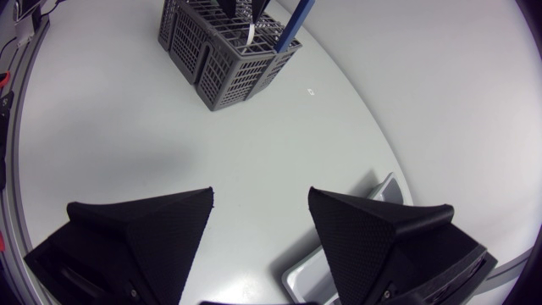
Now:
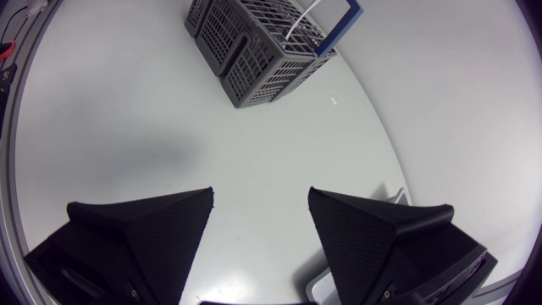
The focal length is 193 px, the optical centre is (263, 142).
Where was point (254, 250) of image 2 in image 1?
[232, 240]
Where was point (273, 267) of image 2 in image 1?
[253, 256]
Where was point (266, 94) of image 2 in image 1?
[237, 94]
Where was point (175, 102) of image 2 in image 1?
[154, 112]
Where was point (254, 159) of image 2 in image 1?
[228, 156]
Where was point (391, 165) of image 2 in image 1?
[382, 151]
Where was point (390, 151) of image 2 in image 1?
[380, 137]
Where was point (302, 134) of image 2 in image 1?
[277, 128]
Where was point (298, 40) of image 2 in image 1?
[257, 40]
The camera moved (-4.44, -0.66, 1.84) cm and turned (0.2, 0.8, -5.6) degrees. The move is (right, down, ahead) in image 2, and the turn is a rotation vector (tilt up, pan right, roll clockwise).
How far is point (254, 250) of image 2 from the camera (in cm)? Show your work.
Match in image 1: (232, 240)
Lens distortion: too large to triangulate
Depth by eye: about 20.6 cm
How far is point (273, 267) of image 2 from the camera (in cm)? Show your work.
Match in image 1: (253, 256)
Lens distortion: too large to triangulate
Depth by eye: about 20.7 cm
